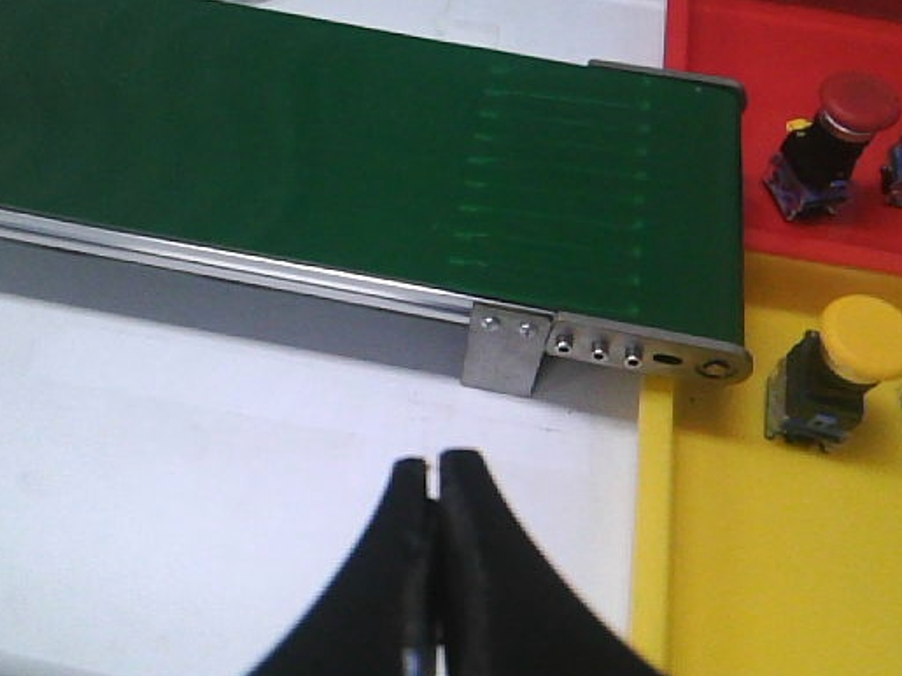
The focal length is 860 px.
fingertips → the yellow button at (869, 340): 0.275 m
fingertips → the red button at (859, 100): 0.373 m
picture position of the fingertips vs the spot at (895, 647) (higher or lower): higher
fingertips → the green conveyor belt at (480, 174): 0.283 m
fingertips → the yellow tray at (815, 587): 0.298 m
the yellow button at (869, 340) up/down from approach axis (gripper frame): down 0.066 m
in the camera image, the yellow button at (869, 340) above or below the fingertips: above
